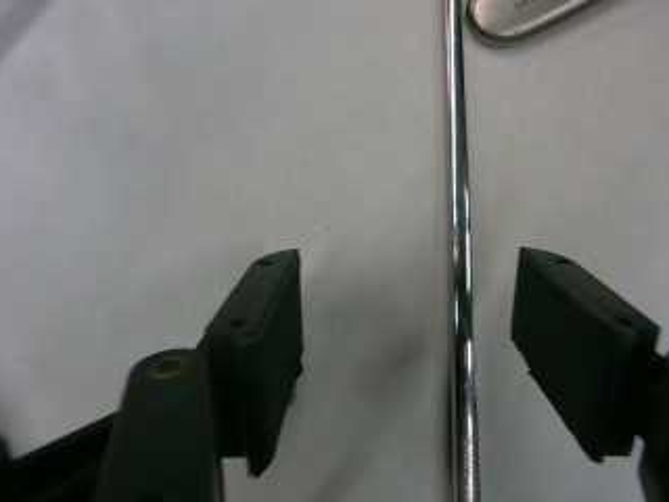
(1) What depth would a depth sensor at the camera report for the metal rod at column 463, row 260, in cm? Number only.
Solution: 12
(2) how about pixel column 412, row 124, is it farther than 30 cm from the camera
Yes or no?
Solution: no
(3) 30 cm: is pixel column 383, row 174 farther than that from the camera? Yes or no?
Solution: no
